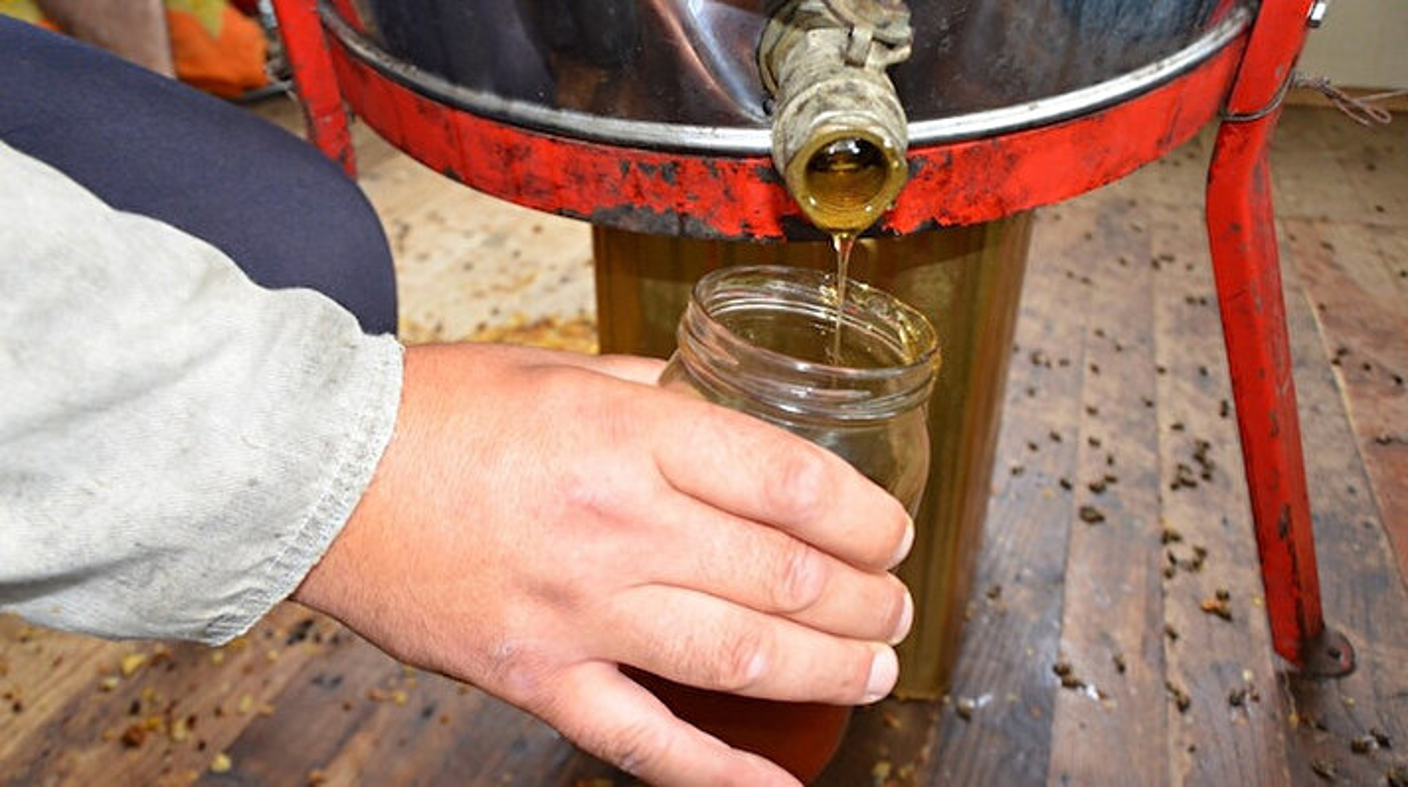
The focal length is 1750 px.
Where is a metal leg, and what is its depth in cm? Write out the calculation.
Pixel: (1264, 382)
Opposite edges: (1232, 125), (1304, 667)
Apparent span = sqrt((1304 - 1232)^2 + (667 - 125)^2) = 547 px
Real span: about 26.4 cm
Depth = focal length * real span / apparent span = 1750 * 26.4 / 547 = 84.5 cm
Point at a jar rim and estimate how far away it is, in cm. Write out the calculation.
Pixel: (803, 372)
Opposite edges: (681, 321), (936, 370)
Apparent span = sqrt((936 - 681)^2 + (370 - 321)^2) = 260 px
Real span: about 8.2 cm
Depth = focal length * real span / apparent span = 1750 * 8.2 / 260 = 55.2 cm
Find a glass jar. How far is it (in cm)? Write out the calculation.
Pixel: (811, 402)
Opposite edges: (776, 762), (819, 271)
Apparent span = sqrt((819 - 776)^2 + (762 - 271)^2) = 493 px
Real span: about 16.3 cm
Depth = focal length * real span / apparent span = 1750 * 16.3 / 493 = 57.9 cm
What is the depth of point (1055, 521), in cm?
106.0
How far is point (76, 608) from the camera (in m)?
0.514
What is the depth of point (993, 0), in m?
0.588
